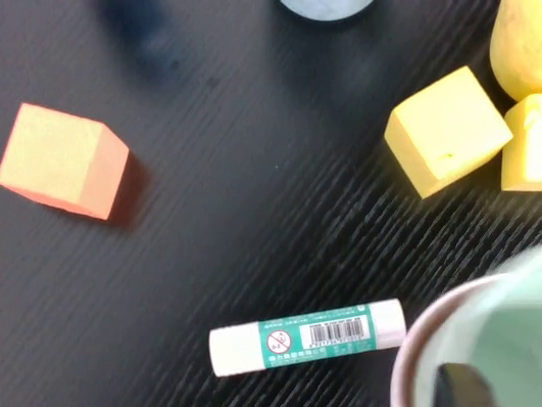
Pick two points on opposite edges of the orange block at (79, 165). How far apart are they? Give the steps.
Real span ≈ 5.6 cm
Edge pixels: (6, 144), (124, 178)
Span in the image = √((124 - 6)² + (178 - 144)²) = 123 px
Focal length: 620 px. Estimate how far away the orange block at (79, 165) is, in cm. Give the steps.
Depth = focal length · real span / span in the image = 620 · 5.6 / 123 = 28.2 cm
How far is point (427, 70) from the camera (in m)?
0.315
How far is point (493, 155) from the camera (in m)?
0.303
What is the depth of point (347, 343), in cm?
26.6
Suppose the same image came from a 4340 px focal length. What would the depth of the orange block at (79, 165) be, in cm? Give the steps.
Depth = focal length · real span / span in the image = 4340 · 5.6 / 123 = 197.6 cm
